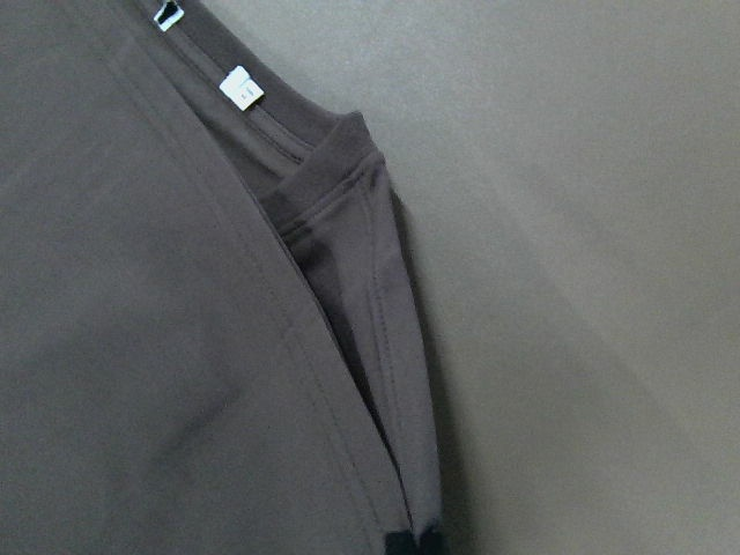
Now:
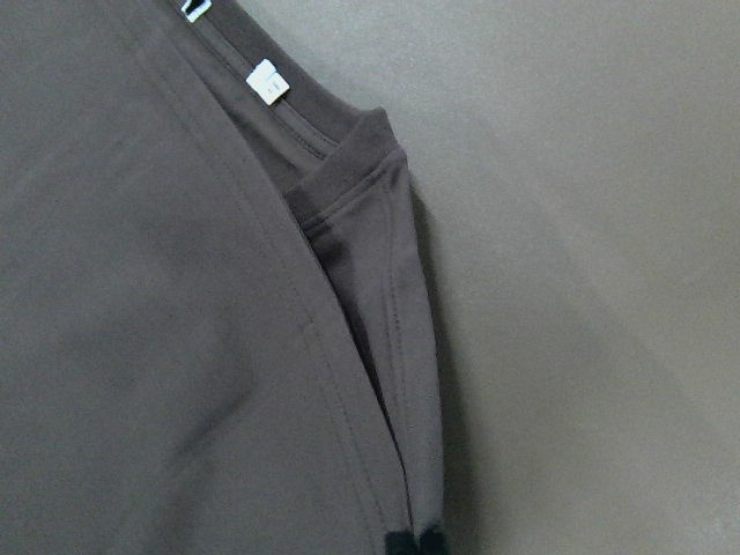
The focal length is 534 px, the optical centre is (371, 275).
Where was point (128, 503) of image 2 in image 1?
[130, 539]
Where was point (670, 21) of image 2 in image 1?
[684, 46]
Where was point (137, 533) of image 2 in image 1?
out of view
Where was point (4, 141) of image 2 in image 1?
[5, 165]
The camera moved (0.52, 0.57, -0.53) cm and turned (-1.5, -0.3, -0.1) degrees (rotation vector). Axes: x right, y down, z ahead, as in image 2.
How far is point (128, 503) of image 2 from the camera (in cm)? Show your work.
In image 1: (130, 539)
Lens distortion: small
Corrected for the turn = (130, 539) rotated by (1.5, 0.3, 0.1) degrees = (136, 521)
Disparity in y = 521 - 503 = 18 px
Pixels from centre = 521 - 275 = 246 px
Depth = (focal length * move down - pixels from centre * move ahead) / disparity = (534 * 0.57 - 246 * (-0.53)) / 18 = (304.38 - (-130.38)) / 18 = 434.76 / 18 = 24.2 cm
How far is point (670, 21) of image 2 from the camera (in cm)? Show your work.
In image 1: (684, 46)
Lens distortion: small
Corrected for the turn = (684, 46) rotated by (1.5, 0.3, 0.1) degrees = (692, 29)
Disparity in x = 692 - 670 = 22 px
Pixels from centre = 692 - 371 = 321 px
Depth = (focal length * move right - pixels from centre * move ahead) / disparity = (534 * 0.52 - 321 * (-0.53)) / 22 = (277.68 - (-170.13)) / 22 = 447.81 / 22 = 20.4 cm
